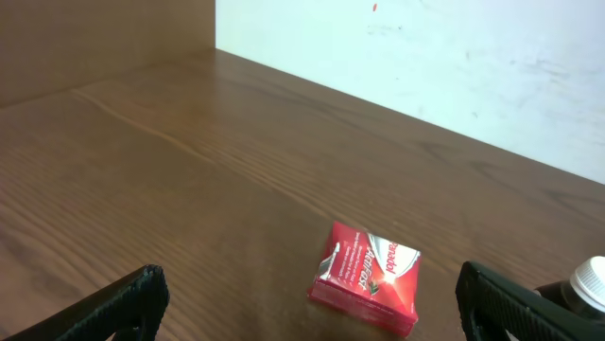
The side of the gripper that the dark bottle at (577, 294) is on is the right.
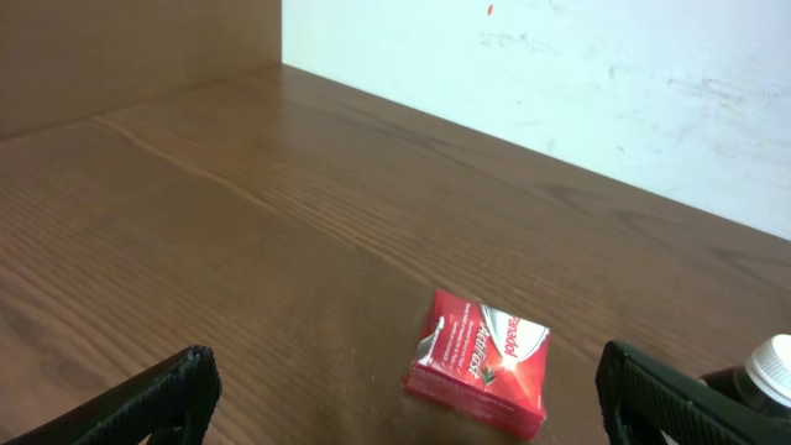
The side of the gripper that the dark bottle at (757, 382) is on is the right.
